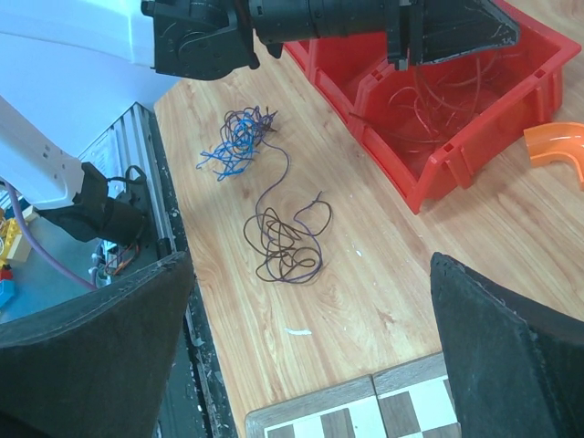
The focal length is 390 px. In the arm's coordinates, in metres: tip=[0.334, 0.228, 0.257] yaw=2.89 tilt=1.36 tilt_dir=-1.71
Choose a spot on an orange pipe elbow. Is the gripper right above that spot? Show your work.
Orange pipe elbow: pixel (569, 141)
Spot straight below the gripper: (443, 344)
Error right in the image ≈ 0.135 m
Error up in the image ≈ 0.158 m
Image right, in the arm's axes = (cos(yaw), sin(yaw)) = (cos(2.89), sin(2.89)) = (-0.969, 0.249)
Image up, in the arm's axes = (-sin(yaw), cos(yaw)) = (-0.249, -0.969)
Move = error right × image right + error up × image up = 0.135 × (-0.969, 0.249) + 0.158 × (-0.249, -0.969) = (-0.170, -0.119) m
New position = tip + move = (0.334, 0.228) + (-0.170, -0.119) = (0.164, 0.109) m
Distance to move = √((-0.170)² + (-0.119)²) = 0.208 m
Lined up (within 0.02 m)? 0.208 ≥ 0.02, so no
